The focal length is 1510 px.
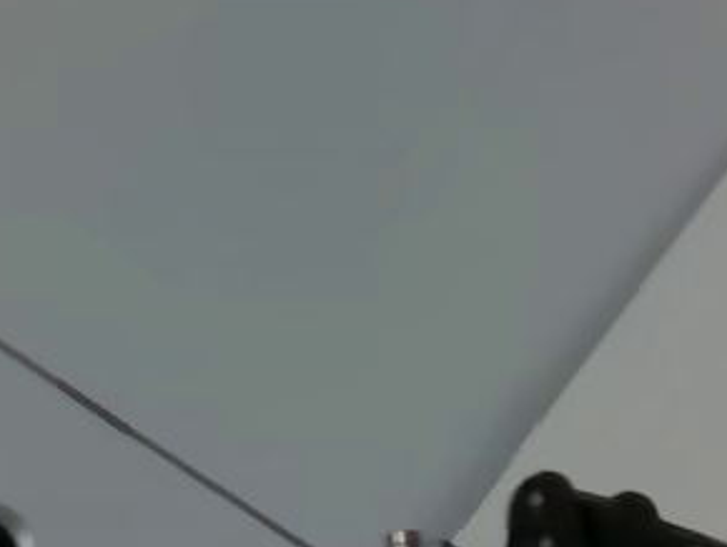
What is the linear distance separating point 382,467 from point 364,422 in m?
0.026

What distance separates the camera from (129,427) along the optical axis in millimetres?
720

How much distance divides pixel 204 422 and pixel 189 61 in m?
0.174

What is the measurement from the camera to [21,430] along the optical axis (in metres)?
0.703

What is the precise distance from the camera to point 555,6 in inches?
29.28

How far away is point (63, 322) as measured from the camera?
0.700m

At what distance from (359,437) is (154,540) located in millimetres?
113

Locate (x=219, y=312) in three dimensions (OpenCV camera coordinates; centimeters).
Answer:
(-6.9, 1.9, 72.3)

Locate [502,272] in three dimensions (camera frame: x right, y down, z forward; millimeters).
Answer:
(69, -1, 763)

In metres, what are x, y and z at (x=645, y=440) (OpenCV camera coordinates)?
(0.126, 0.075, 0.700)

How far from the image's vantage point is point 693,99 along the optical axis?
0.774 m

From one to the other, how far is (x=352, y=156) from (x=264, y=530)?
0.623 feet

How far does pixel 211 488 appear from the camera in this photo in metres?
0.738

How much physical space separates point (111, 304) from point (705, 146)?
1.013ft

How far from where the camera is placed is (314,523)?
757 millimetres

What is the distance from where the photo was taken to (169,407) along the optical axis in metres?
0.723

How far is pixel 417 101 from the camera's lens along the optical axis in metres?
0.733

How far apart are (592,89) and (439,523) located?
0.230 meters
